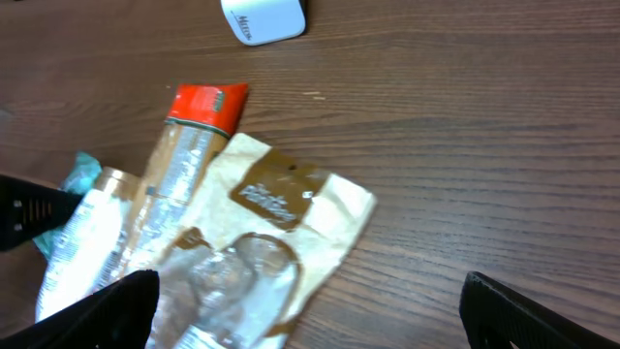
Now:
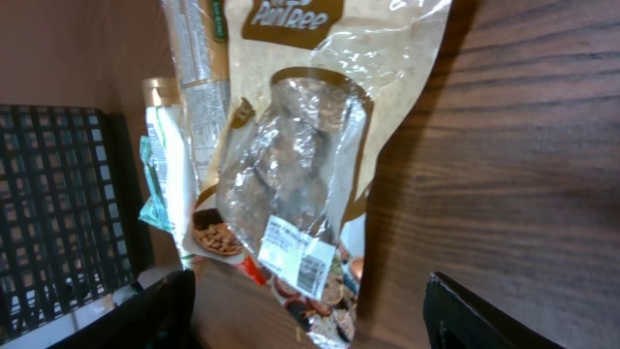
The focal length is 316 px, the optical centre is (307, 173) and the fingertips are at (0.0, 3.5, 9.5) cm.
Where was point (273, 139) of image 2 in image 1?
[220, 268]
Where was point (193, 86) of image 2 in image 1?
[166, 200]
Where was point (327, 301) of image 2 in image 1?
out of view
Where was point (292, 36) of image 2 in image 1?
[270, 217]
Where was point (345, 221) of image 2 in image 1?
[263, 337]
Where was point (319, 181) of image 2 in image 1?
[239, 306]
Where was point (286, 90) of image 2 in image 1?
[253, 243]
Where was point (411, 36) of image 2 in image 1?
[334, 247]
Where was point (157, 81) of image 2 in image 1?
[122, 175]
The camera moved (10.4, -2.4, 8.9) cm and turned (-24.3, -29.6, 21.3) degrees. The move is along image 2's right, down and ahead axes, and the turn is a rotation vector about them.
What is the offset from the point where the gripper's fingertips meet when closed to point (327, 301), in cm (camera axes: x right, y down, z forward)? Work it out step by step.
Same point in image 1: out of view, so can't triangulate
Estimated depth ≈ 18.2 cm
Right of the camera = (x - centre x) × depth / focal length = (327 - 307) × 18.2 / 316 = 1.2 cm
Down from the camera = (y - centre y) × depth / focal length = (301 - 173) × 18.2 / 316 = 7.4 cm
Offset = (right, down, depth) - fingertips = (1.2, 7.4, 18.2) - (0.0, 3.5, 9.5) = (1.2, 3.9, 8.7) cm
Would closing now pinch that exact spot? no
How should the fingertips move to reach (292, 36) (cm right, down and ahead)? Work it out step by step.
Same point in image 1: (270, 217)
Lens distortion: small
With the camera's turn undone = (270, 217) rotated by (24.3, 29.6, -21.3) degrees = (434, 56)
Disparity in x = 434 - 292 = 142 px
Pixels from centre = 434 - 307 = 127 px
Depth = (focal length × move right - pixels from centre × move ahead) / disparity = (316 × 10.4 - 127 × 8.9) / 142 = (3286.4 - 1130.3) / 142 = 2156.1 / 142 = 15.2 cm
Right of the camera = (x - centre x) × depth / focal length = (292 - 307) × 15.2 / 316 = -0.7 cm
Down from the camera = (y - centre y) × depth / focal length = (36 - 173) × 15.2 / 316 = -6.6 cm
Offset = (right, down, depth) - fingertips = (-0.7, -6.6, 15.2) - (0.0, 3.5, 9.5) = (-0.7, -10.1, 5.7) cm
Would closing now pinch that exact spot? no
